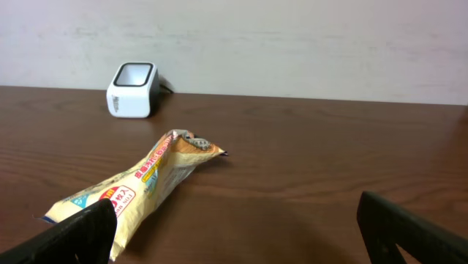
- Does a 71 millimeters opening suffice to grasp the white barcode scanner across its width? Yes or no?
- no
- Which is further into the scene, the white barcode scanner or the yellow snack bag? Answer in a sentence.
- Of the white barcode scanner and the yellow snack bag, the camera is farther from the white barcode scanner.
